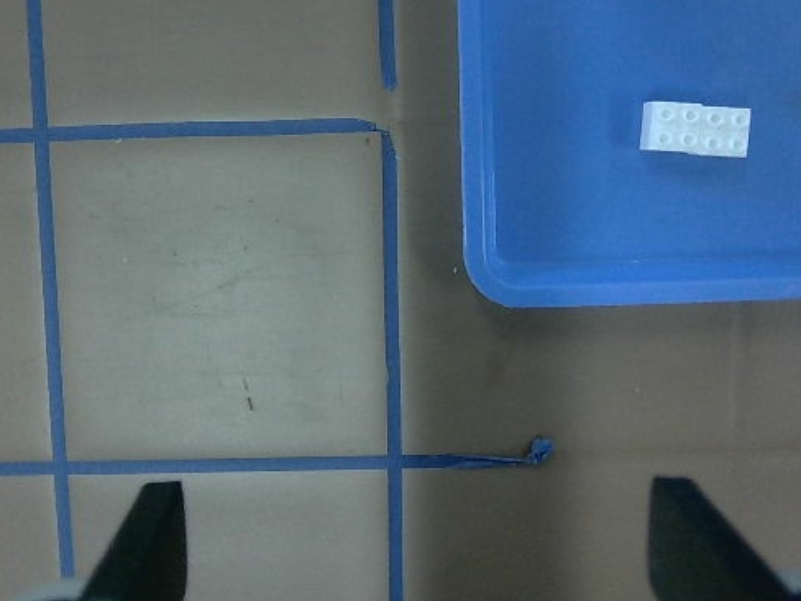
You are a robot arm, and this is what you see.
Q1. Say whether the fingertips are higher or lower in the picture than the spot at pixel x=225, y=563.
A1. higher

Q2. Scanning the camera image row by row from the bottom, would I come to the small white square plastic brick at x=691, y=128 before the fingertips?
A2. no

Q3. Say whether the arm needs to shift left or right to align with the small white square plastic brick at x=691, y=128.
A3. right

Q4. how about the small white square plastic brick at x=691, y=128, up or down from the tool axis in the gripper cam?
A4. up

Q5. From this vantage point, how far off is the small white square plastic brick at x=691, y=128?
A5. about 49.8 centimetres

